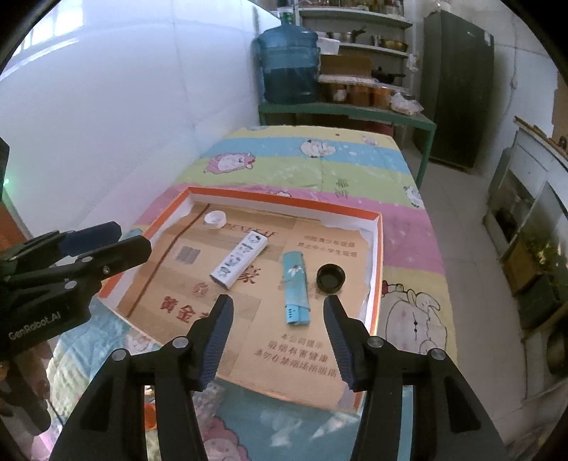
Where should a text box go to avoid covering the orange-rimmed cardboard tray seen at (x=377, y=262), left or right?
left
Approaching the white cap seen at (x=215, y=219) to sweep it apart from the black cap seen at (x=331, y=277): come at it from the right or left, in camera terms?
right
